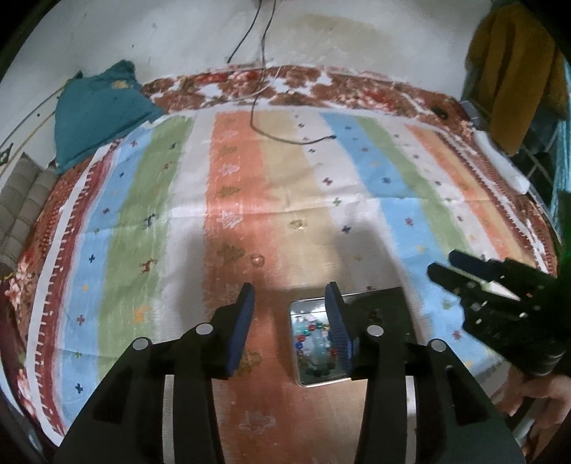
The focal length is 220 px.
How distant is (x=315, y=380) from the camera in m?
0.171

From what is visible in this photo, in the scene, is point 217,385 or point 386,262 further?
point 386,262

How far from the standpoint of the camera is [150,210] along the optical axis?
0.334m

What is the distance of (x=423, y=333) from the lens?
0.256 m

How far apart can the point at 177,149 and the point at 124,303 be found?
14.29 inches

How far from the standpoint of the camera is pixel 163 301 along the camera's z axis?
0.251 meters

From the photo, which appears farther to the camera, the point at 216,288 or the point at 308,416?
the point at 216,288

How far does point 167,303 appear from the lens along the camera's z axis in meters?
0.250

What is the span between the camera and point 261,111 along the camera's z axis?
56.8cm

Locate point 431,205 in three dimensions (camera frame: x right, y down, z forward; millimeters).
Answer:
(320, -68, 418)

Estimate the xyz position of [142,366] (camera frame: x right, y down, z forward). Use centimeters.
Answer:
(-5.0, 4.5, 5.2)

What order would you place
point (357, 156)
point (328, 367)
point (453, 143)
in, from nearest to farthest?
point (328, 367), point (357, 156), point (453, 143)

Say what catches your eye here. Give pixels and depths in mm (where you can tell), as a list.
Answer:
- black cable [284,140]
- red floral blanket [292,83]: 696 mm
- teal garment [96,110]
- mirror [314,342]

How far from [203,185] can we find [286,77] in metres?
0.640

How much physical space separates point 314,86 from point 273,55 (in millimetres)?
252

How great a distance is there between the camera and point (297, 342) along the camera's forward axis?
0.792 feet

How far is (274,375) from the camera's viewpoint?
0.218 m

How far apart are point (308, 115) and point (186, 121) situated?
356 millimetres
